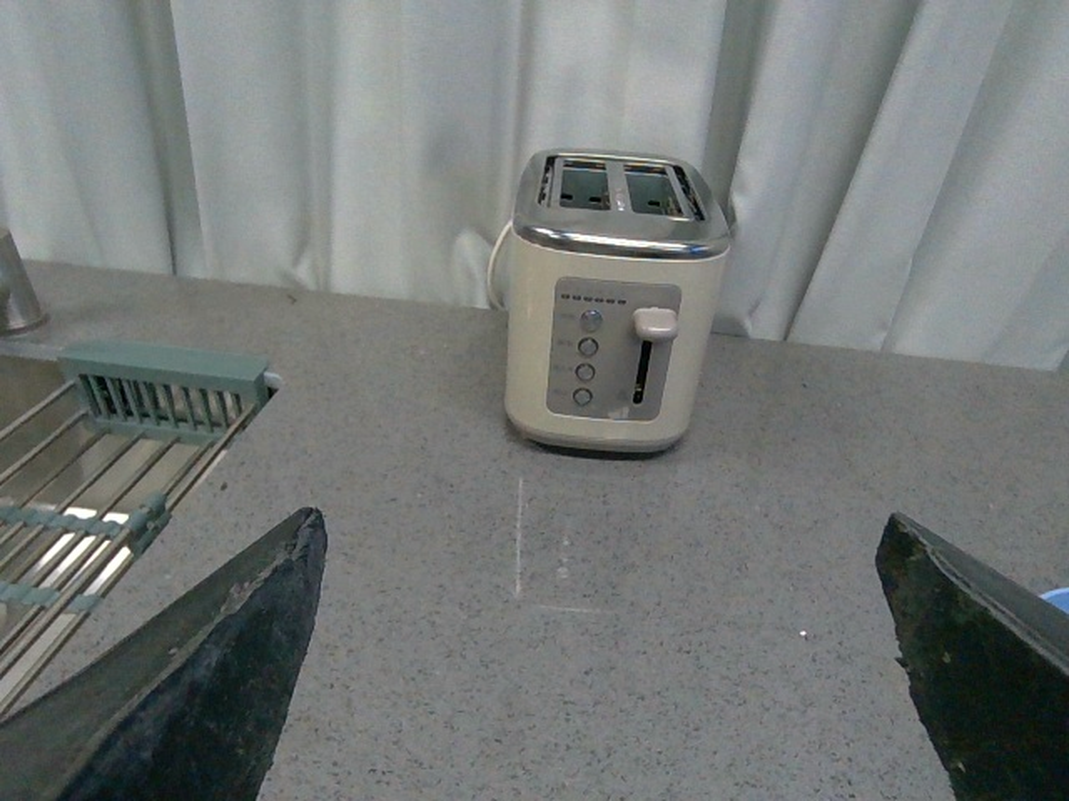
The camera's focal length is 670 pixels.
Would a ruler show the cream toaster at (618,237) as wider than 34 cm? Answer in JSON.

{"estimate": false}

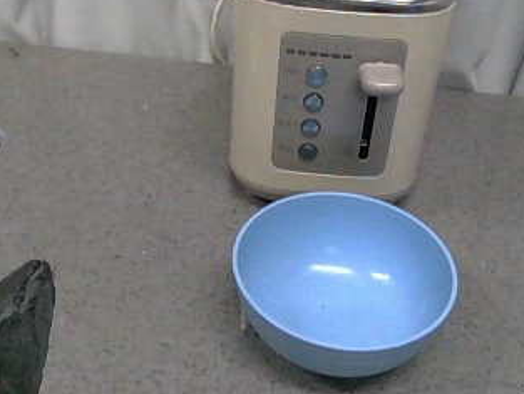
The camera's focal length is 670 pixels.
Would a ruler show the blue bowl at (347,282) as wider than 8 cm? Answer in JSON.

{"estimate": true}

